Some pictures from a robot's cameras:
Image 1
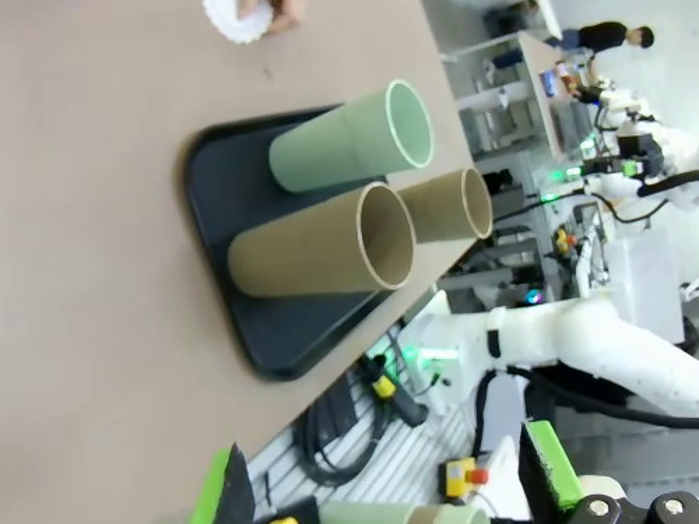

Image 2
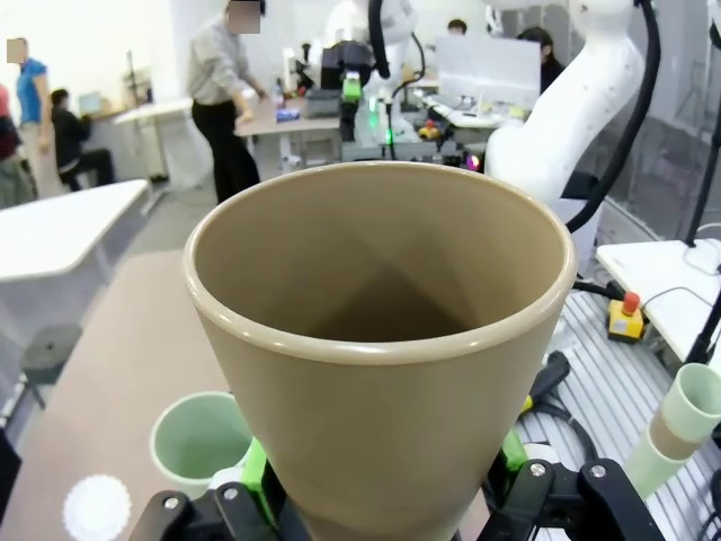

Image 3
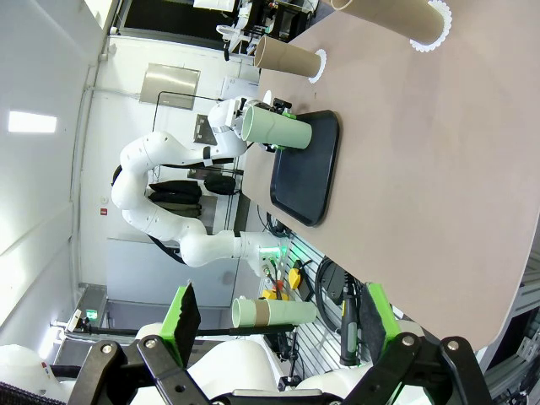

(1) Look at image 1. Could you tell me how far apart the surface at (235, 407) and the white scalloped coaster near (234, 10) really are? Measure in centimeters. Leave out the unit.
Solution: 42.7
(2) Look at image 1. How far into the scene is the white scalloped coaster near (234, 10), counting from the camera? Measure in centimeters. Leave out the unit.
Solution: 52.2
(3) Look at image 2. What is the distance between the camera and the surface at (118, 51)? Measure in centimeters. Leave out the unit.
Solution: 318.0
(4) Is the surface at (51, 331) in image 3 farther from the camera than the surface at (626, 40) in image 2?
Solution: yes
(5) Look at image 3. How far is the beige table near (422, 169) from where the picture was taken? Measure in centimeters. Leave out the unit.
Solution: 39.1
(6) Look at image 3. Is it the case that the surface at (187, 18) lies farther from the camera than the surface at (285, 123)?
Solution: yes
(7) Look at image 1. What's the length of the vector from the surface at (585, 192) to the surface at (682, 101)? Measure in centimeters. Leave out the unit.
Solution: 280.8
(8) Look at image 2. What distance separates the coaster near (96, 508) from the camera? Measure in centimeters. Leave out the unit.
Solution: 35.6
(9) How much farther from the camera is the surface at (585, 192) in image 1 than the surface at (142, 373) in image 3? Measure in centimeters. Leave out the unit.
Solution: 205.9
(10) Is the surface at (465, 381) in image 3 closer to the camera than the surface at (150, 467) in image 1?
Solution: yes
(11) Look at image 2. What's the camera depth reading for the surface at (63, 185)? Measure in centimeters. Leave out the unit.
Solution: 290.2
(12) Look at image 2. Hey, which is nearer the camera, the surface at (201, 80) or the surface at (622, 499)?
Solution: surface at (622, 499)
